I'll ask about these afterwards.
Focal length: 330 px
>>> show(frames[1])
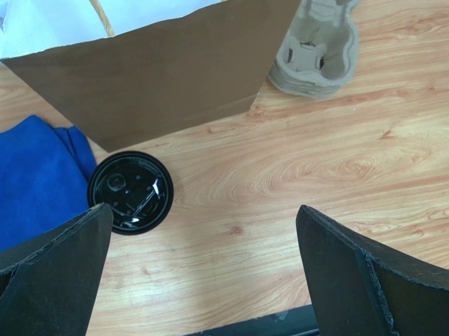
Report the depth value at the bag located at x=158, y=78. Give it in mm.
269

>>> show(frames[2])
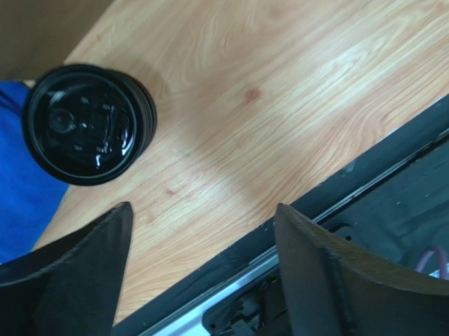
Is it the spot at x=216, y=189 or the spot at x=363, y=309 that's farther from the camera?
spot at x=216, y=189

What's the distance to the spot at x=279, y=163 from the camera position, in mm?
345

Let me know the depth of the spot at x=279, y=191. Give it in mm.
352

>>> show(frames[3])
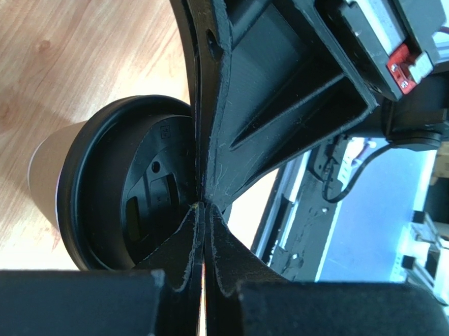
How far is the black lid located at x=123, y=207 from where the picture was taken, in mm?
118

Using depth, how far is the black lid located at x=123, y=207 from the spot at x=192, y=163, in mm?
39

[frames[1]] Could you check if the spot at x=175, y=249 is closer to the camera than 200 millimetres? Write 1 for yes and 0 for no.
0

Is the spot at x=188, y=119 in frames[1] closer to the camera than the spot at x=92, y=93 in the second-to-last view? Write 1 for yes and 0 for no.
0

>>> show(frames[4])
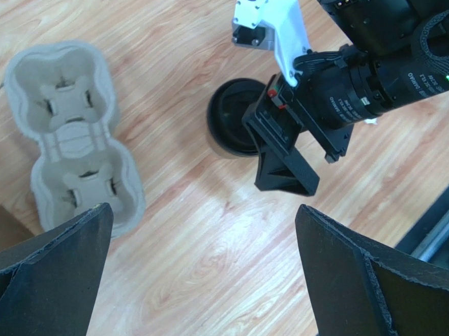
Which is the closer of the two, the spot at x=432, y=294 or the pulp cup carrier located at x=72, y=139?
spot at x=432, y=294

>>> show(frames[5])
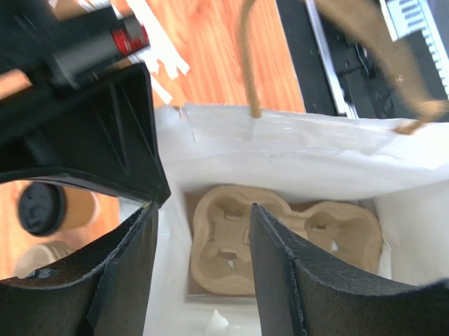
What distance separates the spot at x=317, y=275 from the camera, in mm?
74

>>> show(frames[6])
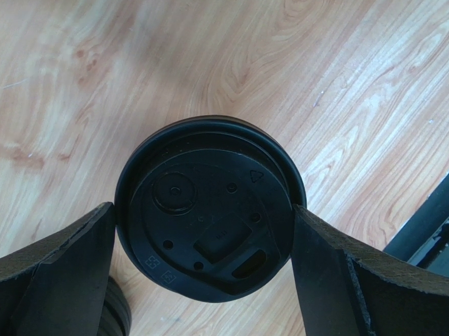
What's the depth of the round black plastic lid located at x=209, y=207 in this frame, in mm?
133

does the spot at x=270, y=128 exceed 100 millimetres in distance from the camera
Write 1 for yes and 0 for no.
1

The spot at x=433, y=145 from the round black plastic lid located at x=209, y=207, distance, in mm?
205

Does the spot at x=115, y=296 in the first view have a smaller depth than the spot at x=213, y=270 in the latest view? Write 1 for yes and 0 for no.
0

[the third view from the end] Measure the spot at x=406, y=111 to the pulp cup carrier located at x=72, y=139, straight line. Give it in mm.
483

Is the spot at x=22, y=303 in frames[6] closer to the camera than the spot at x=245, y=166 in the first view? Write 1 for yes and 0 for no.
1

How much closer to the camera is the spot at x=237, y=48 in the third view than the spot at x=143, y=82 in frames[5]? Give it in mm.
51

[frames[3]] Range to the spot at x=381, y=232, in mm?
646

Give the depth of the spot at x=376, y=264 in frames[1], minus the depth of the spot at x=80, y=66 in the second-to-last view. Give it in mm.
-29

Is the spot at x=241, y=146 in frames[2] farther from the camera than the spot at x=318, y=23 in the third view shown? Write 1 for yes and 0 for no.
1

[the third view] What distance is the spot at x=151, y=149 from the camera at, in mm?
127

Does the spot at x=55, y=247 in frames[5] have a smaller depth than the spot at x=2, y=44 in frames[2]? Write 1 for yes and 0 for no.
0

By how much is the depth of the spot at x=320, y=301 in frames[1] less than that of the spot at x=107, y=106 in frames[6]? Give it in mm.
120

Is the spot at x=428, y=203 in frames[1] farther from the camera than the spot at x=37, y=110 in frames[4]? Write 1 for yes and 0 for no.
1

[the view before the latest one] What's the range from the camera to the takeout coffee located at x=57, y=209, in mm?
449

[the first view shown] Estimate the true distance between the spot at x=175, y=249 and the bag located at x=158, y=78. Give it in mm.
245

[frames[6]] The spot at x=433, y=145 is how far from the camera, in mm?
255

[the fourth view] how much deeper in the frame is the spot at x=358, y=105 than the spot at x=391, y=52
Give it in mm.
38

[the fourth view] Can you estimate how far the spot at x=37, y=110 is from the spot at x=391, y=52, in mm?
330

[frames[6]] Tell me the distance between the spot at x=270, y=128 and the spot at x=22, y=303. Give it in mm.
205

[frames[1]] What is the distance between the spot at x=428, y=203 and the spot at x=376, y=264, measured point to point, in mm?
479

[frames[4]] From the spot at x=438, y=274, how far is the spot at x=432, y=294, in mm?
19

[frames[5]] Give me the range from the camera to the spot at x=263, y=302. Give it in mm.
113

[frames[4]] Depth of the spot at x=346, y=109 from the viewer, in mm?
275

